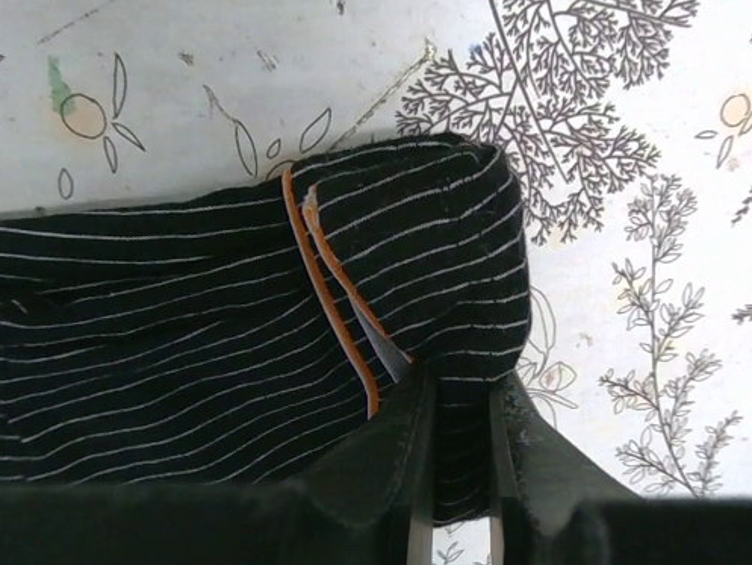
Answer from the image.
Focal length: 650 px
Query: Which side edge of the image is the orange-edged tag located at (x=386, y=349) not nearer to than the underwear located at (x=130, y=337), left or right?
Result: left
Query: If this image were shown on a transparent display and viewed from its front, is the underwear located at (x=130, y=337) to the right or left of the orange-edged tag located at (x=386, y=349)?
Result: left
